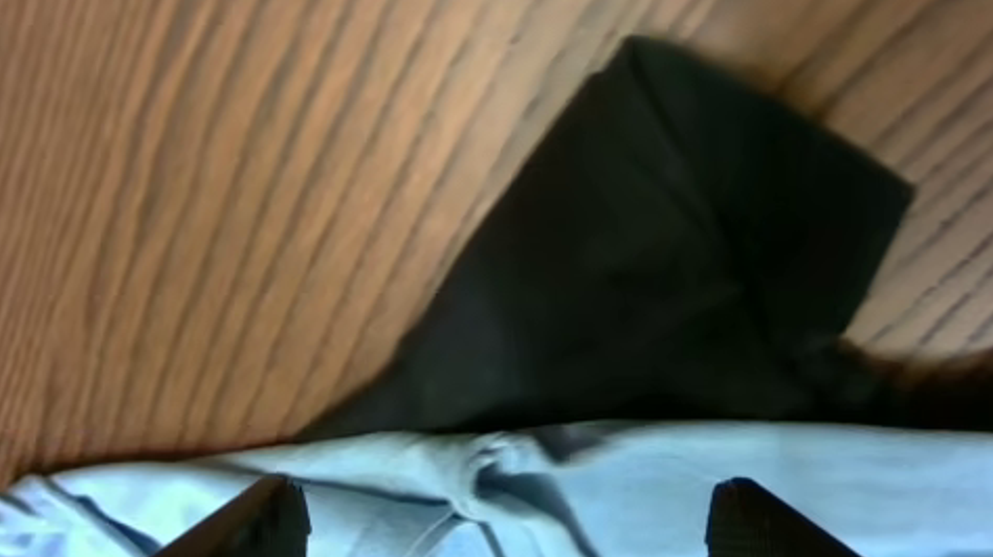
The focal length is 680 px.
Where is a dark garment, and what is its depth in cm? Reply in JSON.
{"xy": [681, 266], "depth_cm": 15.8}
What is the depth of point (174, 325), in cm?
20.5
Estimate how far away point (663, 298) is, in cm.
16.1
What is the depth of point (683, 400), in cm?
16.8
